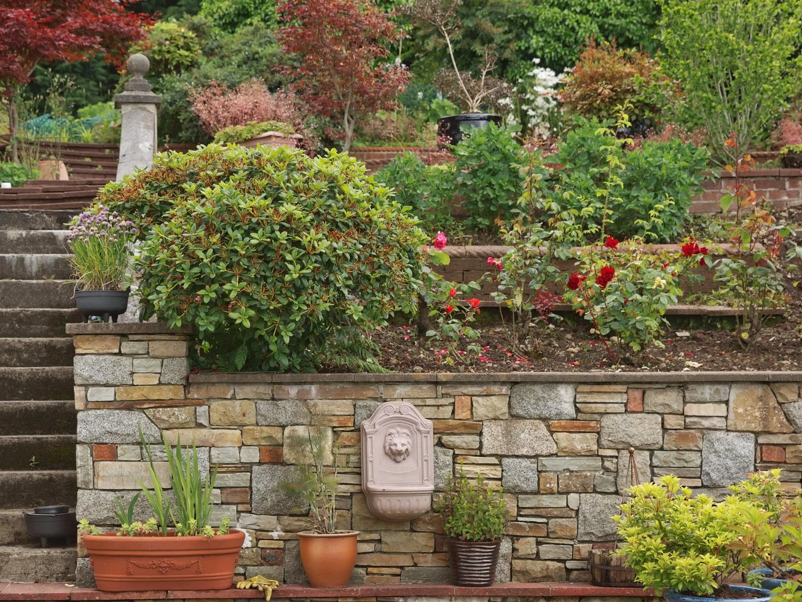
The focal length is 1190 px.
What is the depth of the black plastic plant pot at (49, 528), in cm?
613.3
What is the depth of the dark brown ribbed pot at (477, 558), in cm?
583.2
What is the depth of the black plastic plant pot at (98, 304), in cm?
634.0
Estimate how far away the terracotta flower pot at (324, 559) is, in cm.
575.8
